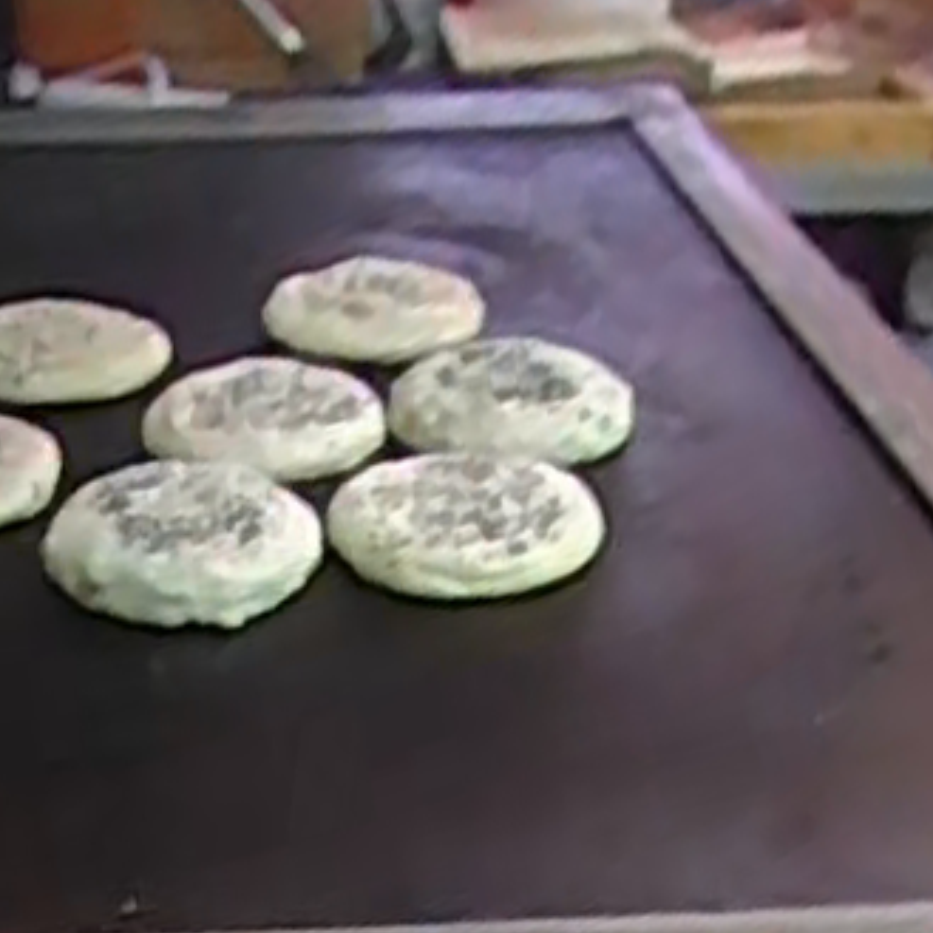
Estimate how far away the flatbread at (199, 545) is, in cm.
92.7
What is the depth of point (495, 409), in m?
1.021
